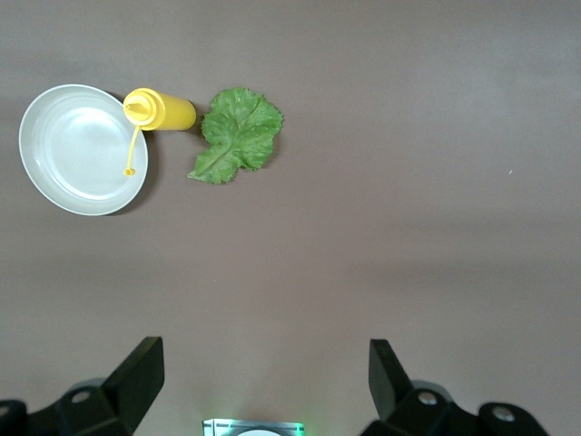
Query: How wide does the ruffled green lettuce leaf at <237, 134> measure, in millimeters? Tell me briefly.
Result: Measured across, the ruffled green lettuce leaf at <237, 134> comes to 107 millimeters.
